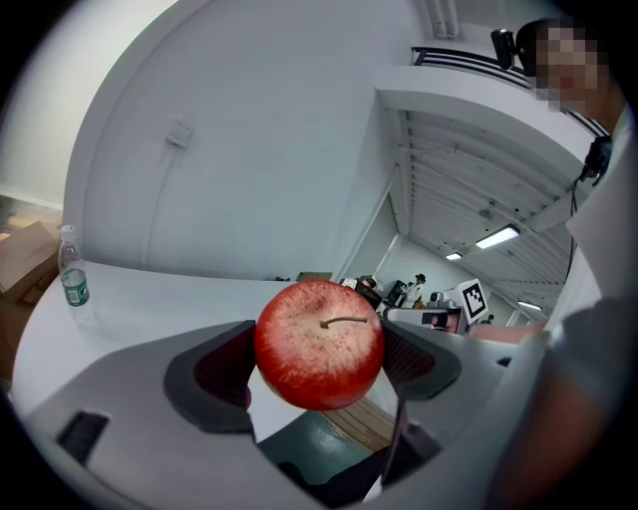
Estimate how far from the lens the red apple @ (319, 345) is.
2.3 inches or so.
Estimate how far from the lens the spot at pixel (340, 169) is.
39.9 inches or so.
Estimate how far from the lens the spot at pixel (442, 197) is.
81.8 inches or so.
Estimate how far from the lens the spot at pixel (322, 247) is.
53.6 inches or so.
